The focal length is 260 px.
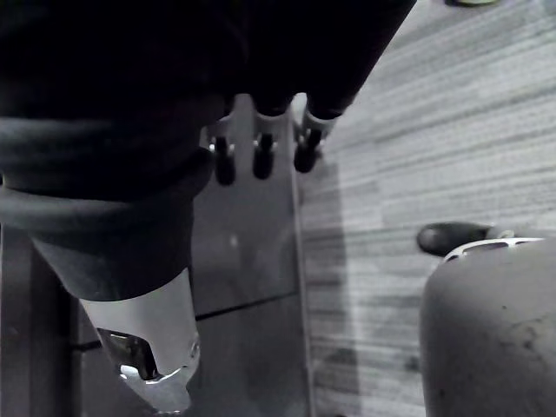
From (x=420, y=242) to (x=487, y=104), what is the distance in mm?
291

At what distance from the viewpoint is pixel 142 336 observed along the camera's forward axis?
0.231 feet

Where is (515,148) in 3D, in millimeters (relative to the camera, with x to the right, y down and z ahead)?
(443, -126, 472)

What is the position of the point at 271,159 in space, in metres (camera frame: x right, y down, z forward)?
(0.000, -0.035, 0.156)

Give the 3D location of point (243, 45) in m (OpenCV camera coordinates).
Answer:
(-0.006, -0.034, 0.052)

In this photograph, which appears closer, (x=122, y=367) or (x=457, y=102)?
(x=122, y=367)

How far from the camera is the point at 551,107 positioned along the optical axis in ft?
1.47

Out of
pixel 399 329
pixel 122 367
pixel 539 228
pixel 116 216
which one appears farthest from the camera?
pixel 399 329

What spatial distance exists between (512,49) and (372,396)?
747mm

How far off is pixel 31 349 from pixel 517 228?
663 mm

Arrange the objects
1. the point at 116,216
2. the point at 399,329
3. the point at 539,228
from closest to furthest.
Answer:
1. the point at 116,216
2. the point at 539,228
3. the point at 399,329

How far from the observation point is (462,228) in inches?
19.69

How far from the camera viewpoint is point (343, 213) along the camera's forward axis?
0.63 m

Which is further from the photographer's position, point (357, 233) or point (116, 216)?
point (357, 233)

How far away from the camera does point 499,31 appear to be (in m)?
0.49

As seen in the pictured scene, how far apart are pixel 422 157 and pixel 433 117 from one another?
0.08 metres

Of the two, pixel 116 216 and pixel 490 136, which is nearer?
pixel 116 216

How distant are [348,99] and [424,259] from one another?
538mm

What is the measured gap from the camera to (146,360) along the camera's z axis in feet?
0.24

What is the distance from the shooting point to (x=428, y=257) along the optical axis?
1.739ft

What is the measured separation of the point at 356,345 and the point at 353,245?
0.743 feet

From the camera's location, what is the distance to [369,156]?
60.5cm

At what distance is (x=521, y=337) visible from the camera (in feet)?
0.34
